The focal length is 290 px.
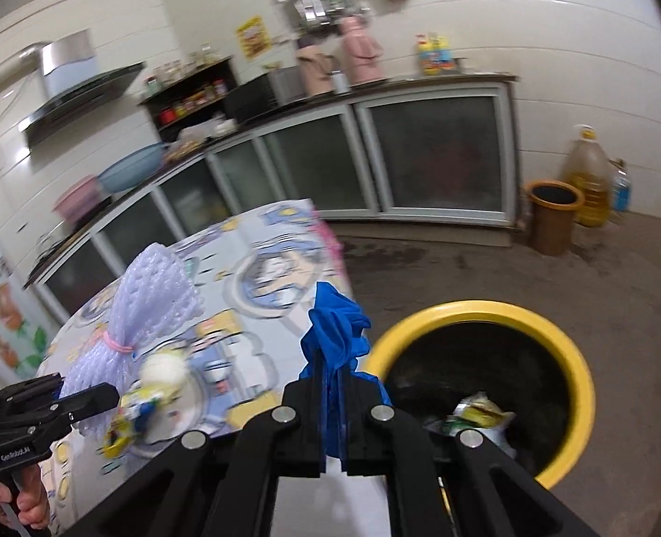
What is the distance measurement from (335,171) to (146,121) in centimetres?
173.1

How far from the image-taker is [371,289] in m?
1.196

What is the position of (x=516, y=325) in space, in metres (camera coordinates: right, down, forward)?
(0.243, 0.071, 0.316)

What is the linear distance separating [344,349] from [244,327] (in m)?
0.310

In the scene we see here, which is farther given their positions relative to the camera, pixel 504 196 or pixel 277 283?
pixel 504 196

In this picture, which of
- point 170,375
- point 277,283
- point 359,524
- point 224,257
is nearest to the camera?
point 359,524

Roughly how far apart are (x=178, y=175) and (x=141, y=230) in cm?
43.5

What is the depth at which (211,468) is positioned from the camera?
5.9cm

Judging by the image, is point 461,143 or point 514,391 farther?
point 461,143

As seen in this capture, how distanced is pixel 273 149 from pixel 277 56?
0.830 m

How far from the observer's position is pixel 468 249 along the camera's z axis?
1203 millimetres

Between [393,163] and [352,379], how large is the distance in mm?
1241

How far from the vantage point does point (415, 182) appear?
1209 mm

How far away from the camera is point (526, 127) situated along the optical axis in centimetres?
114.4

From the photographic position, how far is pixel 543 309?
0.810 metres

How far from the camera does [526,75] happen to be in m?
0.956

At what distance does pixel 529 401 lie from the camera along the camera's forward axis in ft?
1.017

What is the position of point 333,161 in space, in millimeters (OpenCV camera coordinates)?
(16, -515, 1320)

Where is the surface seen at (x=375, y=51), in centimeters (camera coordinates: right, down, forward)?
(22.9, -111.7, 116.7)

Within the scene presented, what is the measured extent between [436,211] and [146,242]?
160.5cm

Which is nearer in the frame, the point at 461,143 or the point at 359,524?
the point at 359,524

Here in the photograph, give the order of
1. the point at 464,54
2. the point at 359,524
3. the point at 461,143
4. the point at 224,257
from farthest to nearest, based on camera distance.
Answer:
1. the point at 464,54
2. the point at 461,143
3. the point at 224,257
4. the point at 359,524

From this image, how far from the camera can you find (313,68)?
1.338 m
